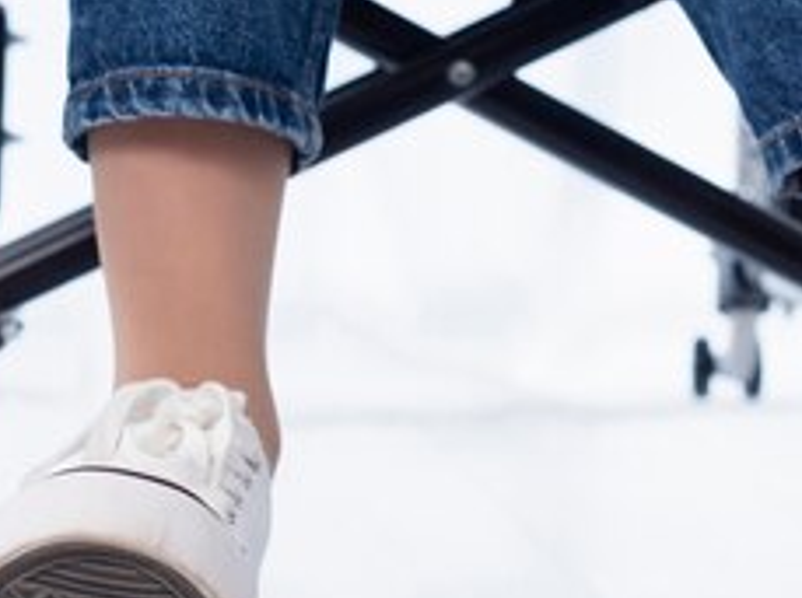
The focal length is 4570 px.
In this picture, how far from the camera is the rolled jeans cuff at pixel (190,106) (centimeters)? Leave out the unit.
203.1

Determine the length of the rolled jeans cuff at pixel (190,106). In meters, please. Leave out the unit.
0.111

